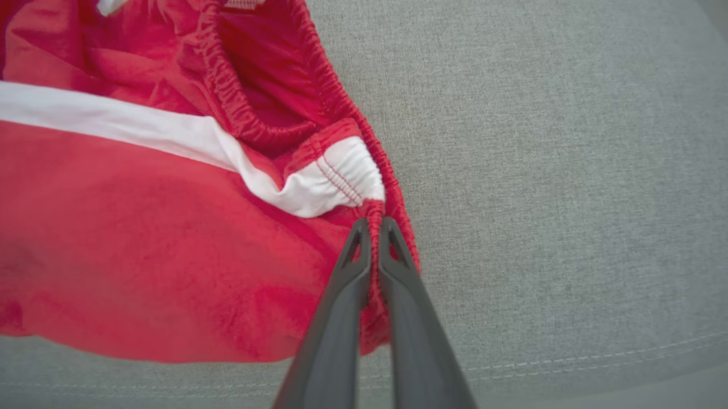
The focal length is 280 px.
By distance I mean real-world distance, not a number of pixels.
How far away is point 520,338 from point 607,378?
48 mm

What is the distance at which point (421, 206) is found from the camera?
14.0 centimetres

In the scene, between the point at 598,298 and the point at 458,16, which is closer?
the point at 598,298

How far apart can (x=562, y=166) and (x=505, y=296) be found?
73 millimetres

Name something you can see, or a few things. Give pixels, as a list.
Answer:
- garment [143,227]

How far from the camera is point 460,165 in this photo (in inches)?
5.64

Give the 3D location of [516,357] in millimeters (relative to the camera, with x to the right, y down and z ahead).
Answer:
(70, 71, 127)

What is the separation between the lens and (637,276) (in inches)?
5.20

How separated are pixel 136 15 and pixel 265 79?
0.094m

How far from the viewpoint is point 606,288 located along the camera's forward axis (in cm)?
13.2

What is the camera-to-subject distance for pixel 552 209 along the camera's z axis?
14.0 centimetres

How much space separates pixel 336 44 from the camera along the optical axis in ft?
0.525

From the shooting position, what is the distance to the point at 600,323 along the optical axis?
12.9cm

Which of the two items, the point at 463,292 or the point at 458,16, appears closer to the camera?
the point at 463,292

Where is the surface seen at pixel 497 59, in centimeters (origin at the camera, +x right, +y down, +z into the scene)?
(7.3, -7.9, 15.3)

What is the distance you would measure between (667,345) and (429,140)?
6.05 inches

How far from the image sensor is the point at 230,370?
0.440 ft

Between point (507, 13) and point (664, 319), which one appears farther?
point (507, 13)
